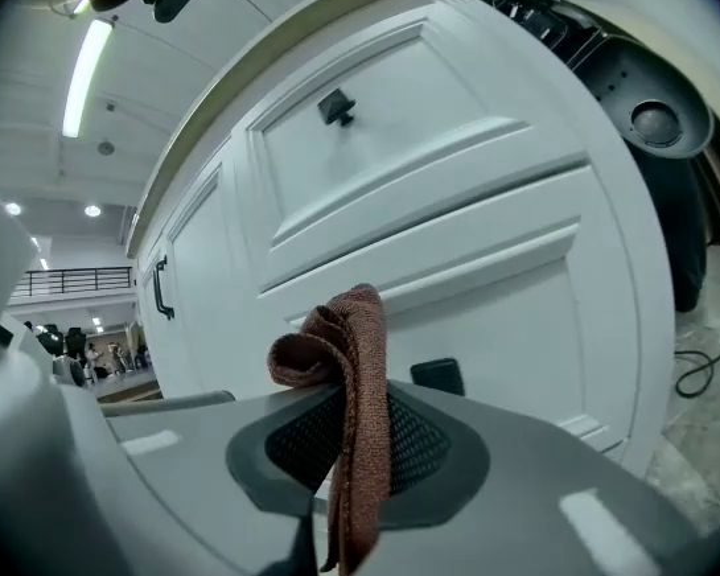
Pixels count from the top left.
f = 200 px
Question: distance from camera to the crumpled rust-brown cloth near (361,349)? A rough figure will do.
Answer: 9 centimeters

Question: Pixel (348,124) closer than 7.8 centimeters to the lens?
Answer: No

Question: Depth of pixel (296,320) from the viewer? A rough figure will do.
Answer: 17 centimeters

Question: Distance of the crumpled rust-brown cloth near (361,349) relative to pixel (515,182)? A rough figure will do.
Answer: 14 centimeters

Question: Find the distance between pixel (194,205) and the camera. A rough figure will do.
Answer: 25 centimeters

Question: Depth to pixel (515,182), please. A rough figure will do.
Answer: 9 centimeters

